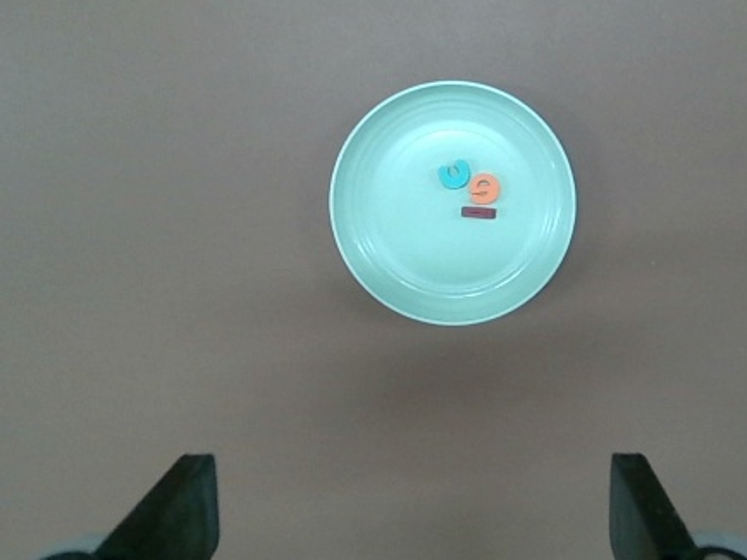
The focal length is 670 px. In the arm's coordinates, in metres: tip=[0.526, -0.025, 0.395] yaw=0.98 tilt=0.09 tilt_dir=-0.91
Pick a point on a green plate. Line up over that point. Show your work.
Green plate: at (436, 264)
Going straight down, the gripper lands at: (459, 207)
Gap right in the image ≈ -0.021 m
Gap up in the image ≈ -0.048 m
Image right, in the arm's axes = (cos(yaw), sin(yaw)) = (cos(0.98), sin(0.98)) = (0.557, 0.830)
Image up, in the arm's axes = (-sin(yaw), cos(yaw)) = (-0.830, 0.557)
Move = gap right · image right + gap up · image up = -0.021 · (0.557, 0.830) + (-0.048) · (-0.830, 0.557) = (0.028, -0.044) m
New position = tip + move = (0.526, -0.025) + (0.028, -0.044) = (0.554, -0.069) m
Distance to move = √(0.028² + (-0.044)²) = 0.052 m
Lined up already (within 0.02 m)? 0.052 ≥ 0.02, so no
